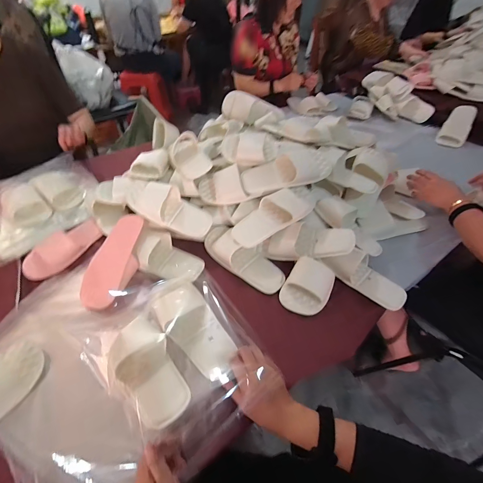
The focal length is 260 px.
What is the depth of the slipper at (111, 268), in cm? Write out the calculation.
Opposite edges: (143, 220), (84, 307)
True size across the view ≈ 24.7 cm
Size in the image = √((143 - 84)² + (307 - 220)²) = 105 px
Distance from the camera = focal length · true size / size in the image = 260 · 24.7 / 105 = 61.2 cm
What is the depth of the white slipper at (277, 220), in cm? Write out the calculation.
Opposite edges: (232, 237), (309, 191)
True size across the view ≈ 22.1 cm
Size in the image = √((309 - 232)² + (237 - 191)²) = 90 px
Distance from the camera = focal length · true size / size in the image = 260 · 22.1 / 90 = 63.8 cm
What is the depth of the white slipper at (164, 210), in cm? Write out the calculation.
Opposite edges: (131, 185), (208, 232)
True size across the view ≈ 23.4 cm
Size in the image = √((208 - 131)² + (232 - 185)²) = 90 px
Distance from the camera = focal length · true size / size in the image = 260 · 23.4 / 90 = 67.6 cm
